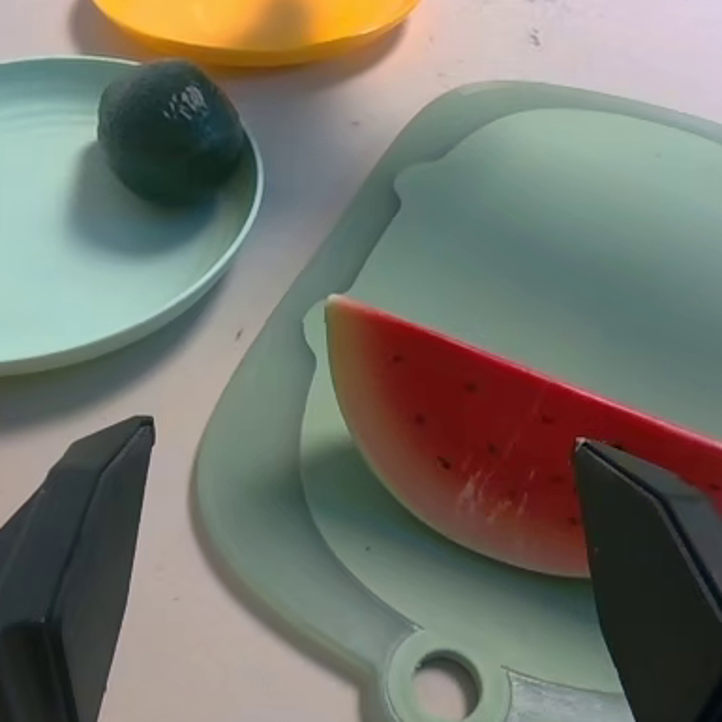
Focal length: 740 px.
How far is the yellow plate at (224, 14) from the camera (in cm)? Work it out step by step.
Actual span ≈ 17.5 cm
Endpoints: (105, 14), (407, 14)
Apparent span = 407 − 105 = 302 px
Depth = focal length × actual span ÷ apparent span = 740 × 17.5 ÷ 302 = 42.9 cm
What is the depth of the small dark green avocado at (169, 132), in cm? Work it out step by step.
Actual span ≈ 6.0 cm
Endpoints: (130, 74), (210, 194)
Apparent span = √((210 − 130)² + (194 − 74)²) = 144 px
Depth = focal length × actual span ÷ apparent span = 740 × 6.0 ÷ 144 = 30.8 cm
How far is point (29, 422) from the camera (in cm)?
26.9
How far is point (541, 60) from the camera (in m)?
0.423
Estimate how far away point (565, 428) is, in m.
0.193
